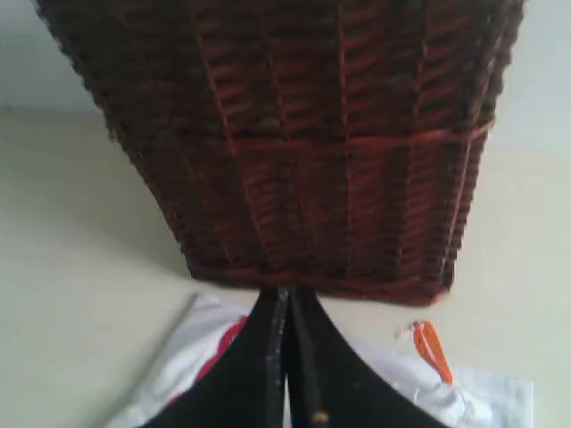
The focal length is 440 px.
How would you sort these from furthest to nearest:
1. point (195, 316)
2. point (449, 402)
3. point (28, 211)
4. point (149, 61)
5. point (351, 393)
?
point (28, 211) > point (195, 316) > point (449, 402) > point (149, 61) > point (351, 393)

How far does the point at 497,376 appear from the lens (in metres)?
0.389

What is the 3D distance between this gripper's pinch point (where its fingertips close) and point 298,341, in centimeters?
3.1

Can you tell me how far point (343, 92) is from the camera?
279 mm

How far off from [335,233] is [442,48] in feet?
0.602

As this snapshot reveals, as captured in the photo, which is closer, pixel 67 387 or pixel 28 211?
pixel 67 387

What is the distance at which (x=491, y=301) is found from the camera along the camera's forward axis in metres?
0.436

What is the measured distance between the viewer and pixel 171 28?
10.39 inches

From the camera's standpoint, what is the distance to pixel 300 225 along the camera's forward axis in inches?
15.26

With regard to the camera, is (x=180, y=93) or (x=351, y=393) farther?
(x=180, y=93)

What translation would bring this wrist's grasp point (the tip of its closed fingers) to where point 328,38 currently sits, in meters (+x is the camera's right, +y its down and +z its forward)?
(0.024, -0.124, 0.133)

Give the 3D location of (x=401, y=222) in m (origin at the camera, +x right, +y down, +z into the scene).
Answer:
(0.098, 0.021, 0.363)

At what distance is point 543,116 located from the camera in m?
0.519

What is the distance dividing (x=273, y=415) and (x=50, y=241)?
58.5 cm

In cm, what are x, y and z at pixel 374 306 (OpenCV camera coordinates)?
(9.3, 11.1, 44.9)

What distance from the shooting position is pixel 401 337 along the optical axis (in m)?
0.424

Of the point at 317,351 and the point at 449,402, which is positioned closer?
the point at 317,351

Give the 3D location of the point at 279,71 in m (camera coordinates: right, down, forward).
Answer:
(-0.002, -0.079, 0.276)

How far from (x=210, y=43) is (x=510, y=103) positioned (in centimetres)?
39.8

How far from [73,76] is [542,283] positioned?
0.680 m

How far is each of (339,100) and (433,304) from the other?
25.7cm

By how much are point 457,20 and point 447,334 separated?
11.68 inches

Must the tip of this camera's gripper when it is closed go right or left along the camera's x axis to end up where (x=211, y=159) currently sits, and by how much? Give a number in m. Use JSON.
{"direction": "left", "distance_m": 0.058}

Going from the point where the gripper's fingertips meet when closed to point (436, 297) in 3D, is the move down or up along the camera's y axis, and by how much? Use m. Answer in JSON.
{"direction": "down", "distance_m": 0.064}

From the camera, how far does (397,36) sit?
0.247 metres

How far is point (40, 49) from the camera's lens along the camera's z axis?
0.649 meters

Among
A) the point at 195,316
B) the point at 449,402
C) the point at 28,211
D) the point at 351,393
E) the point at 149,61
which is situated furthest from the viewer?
the point at 28,211
